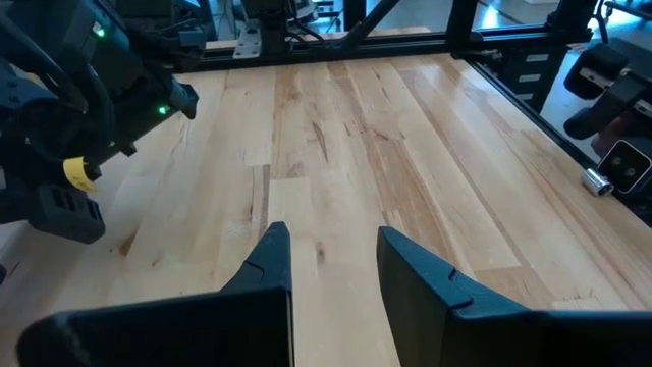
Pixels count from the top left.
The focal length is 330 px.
[INFO] Euclidean distance the spot at pixel <593, 218> to the spot at pixel <597, 225> (cm): 0.9
[INFO] the spot at pixel <597, 225> depth estimate (cm): 31.4
[INFO] distance between the spot at pixel <302, 73> and the spot at pixel <143, 298> (cm): 46.5
[INFO] the spot at pixel <354, 292> vs the spot at pixel <311, 220> farther: spot at pixel <311, 220>
